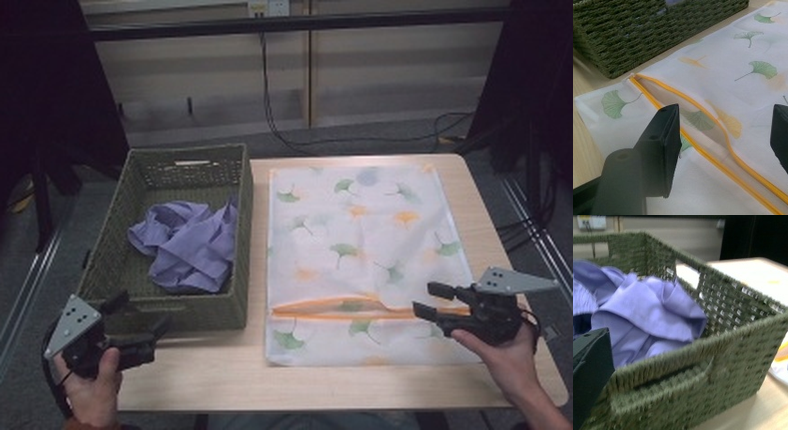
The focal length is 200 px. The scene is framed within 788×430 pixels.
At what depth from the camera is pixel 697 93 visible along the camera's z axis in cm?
28.3

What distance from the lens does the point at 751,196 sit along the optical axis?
0.527ft

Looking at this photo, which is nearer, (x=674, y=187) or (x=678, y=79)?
(x=674, y=187)

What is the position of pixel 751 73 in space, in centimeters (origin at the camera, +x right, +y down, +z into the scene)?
(10.5, -5.1, 29.4)

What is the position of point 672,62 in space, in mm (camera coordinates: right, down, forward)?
(-13, -78, 359)

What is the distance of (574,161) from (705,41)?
294 mm

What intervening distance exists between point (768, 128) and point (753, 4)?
41.1cm

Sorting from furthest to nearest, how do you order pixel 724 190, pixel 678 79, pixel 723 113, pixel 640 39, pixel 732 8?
1. pixel 732 8
2. pixel 640 39
3. pixel 678 79
4. pixel 723 113
5. pixel 724 190

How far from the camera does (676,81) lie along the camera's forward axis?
0.311 metres

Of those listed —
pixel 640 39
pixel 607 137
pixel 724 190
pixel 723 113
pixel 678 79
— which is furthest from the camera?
pixel 640 39

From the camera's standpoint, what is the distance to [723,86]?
286mm

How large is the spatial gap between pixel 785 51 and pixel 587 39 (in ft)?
1.021

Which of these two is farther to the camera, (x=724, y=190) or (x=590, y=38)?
(x=590, y=38)

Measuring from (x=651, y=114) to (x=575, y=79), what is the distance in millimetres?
215

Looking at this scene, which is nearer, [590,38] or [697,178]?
[697,178]

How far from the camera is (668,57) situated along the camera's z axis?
0.378 metres

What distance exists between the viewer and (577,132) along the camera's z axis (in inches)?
11.48

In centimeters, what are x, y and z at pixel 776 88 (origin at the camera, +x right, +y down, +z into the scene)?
(12.7, -2.5, 25.7)

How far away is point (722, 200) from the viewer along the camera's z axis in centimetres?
16.5

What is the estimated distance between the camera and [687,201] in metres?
0.174

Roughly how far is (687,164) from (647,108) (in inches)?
4.53

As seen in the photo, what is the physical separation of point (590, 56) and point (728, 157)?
1.052ft

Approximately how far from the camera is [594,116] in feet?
1.002
